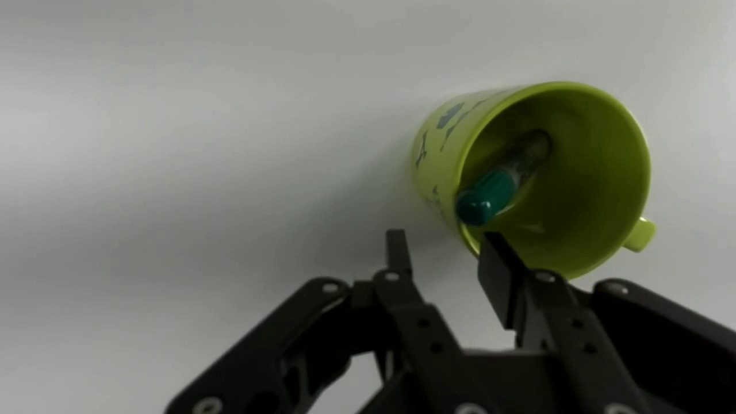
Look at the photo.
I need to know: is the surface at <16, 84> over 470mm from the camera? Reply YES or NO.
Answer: NO
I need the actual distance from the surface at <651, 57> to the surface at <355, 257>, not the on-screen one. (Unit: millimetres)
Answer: 225mm
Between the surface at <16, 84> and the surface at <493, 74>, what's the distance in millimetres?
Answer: 273mm
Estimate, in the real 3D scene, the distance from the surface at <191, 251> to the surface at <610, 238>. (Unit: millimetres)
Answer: 233mm
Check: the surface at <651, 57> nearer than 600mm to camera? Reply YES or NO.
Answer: YES
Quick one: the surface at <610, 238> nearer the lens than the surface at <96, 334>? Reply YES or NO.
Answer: YES
